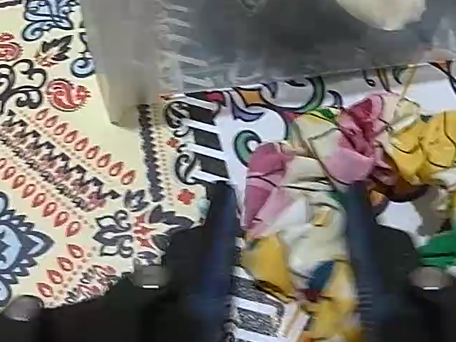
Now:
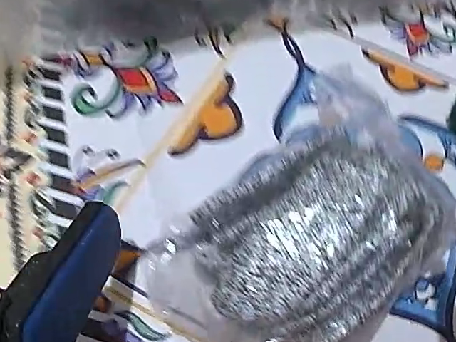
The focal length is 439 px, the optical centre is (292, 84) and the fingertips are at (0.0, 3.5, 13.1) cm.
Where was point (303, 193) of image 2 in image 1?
out of view
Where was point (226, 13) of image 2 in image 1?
[390, 51]
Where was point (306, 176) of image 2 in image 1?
out of view
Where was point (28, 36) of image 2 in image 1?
[165, 65]
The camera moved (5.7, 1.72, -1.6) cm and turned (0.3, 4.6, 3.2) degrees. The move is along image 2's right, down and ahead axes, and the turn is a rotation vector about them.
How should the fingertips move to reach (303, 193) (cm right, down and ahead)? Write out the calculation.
Same point in image 1: out of view, so can't triangulate
Depth ≈ 11.9 cm
Right of the camera = (x - centre x) × depth / focal length = (303 - 292) × 11.9 / 439 = 0.3 cm
Down from the camera = (y - centre y) × depth / focal length = (193 - 84) × 11.9 / 439 = 3.0 cm
From the fingertips = (right, down, depth) - fingertips = (0.3, 3.0, 11.9) - (0.0, 3.5, 13.1) = (0.3, -0.5, -1.2) cm
Between the fingers? yes
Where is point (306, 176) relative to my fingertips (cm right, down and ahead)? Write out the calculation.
Same point in image 1: out of view, so can't triangulate
Depth ≈ 12.3 cm
Right of the camera = (x - centre x) × depth / focal length = (306 - 292) × 12.3 / 439 = 0.4 cm
Down from the camera = (y - centre y) × depth / focal length = (176 - 84) × 12.3 / 439 = 2.6 cm
From the fingertips = (right, down, depth) - fingertips = (0.4, 2.6, 12.3) - (0.0, 3.5, 13.1) = (0.4, -0.9, -0.8) cm
Between the fingers? maybe
